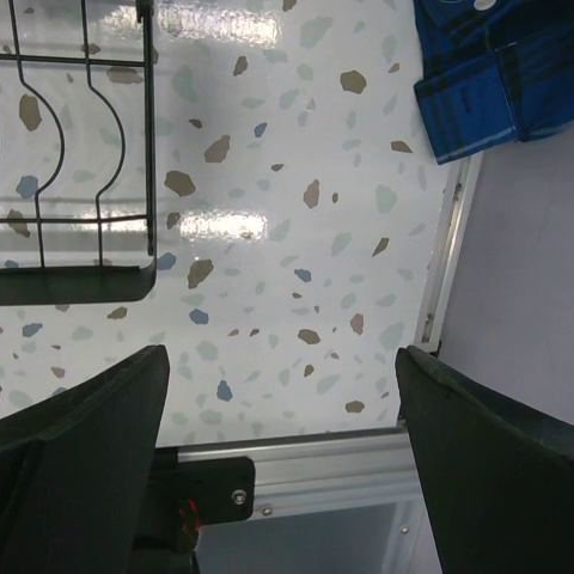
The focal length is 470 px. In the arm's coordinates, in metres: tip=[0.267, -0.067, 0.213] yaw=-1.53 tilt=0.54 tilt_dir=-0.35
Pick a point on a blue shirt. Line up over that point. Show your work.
Blue shirt: at (514, 72)
Going straight down, the gripper lands at: (218, 214)
Offset right in the picture ≈ 0.190 m
Offset up in the picture ≈ 0.093 m
Picture right, in the arm's axes = (cos(yaw), sin(yaw)) = (cos(-1.53), sin(-1.53)) = (0.041, -0.999)
Picture up, in the arm's axes = (-sin(yaw), cos(yaw)) = (0.999, 0.041)
Move = offset right × picture right + offset up × picture up = 0.190 × (0.041, -0.999) + 0.093 × (0.999, 0.041) = (0.101, -0.186) m
Goal = tip + move = (0.267, -0.067) + (0.101, -0.186) = (0.368, -0.253) m
Length of the move = √(0.101² + (-0.186)²) = 0.212 m
Already lined up (within 0.02 m)? 0.212 ≥ 0.02, so no
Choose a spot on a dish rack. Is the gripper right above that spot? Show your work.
Dish rack: at (35, 287)
Going straight down, the gripper lands at: (218, 214)
Offset right in the picture ≈ -0.116 m
Offset up in the picture ≈ -0.030 m
Picture right, in the arm's axes = (cos(yaw), sin(yaw)) = (cos(-1.53), sin(-1.53)) = (0.041, -0.999)
Picture up, in the arm's axes = (-sin(yaw), cos(yaw)) = (0.999, 0.041)
Move = offset right × picture right + offset up × picture up = -0.116 × (0.041, -0.999) + (-0.030) × (0.999, 0.041) = (-0.035, 0.115) m
Goal = tip + move = (0.267, -0.067) + (-0.035, 0.115) = (0.232, 0.048) m
Length of the move = √((-0.035)² + 0.115²) = 0.120 m
Lined up (within 0.02 m)? 0.120 ≥ 0.02, so no
